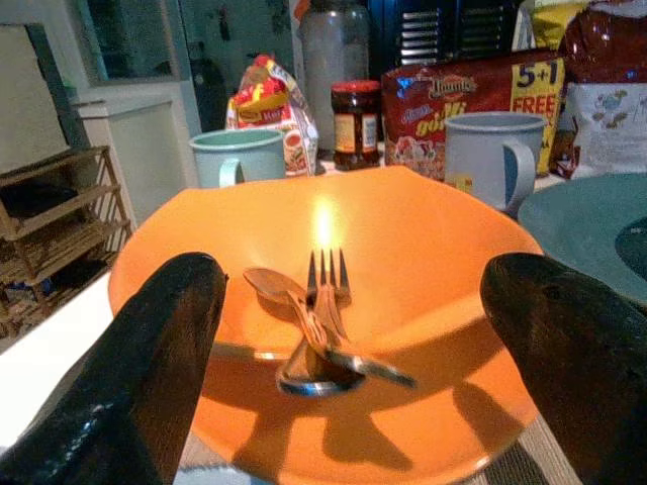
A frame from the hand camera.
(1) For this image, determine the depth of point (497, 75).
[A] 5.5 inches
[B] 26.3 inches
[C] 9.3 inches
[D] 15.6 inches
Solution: [D] 15.6 inches
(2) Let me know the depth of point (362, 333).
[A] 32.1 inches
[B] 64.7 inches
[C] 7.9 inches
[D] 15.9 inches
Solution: [C] 7.9 inches
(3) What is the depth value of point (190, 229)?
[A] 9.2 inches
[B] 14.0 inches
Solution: [A] 9.2 inches
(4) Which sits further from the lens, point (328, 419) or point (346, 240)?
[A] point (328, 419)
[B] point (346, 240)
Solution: [B] point (346, 240)
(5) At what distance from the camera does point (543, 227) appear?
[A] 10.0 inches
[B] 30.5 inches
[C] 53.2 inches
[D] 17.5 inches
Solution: [A] 10.0 inches
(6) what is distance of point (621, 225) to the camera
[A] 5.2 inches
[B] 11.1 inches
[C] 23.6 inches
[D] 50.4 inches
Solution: [B] 11.1 inches
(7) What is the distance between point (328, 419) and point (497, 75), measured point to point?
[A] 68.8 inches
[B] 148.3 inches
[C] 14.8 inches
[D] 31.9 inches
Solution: [C] 14.8 inches
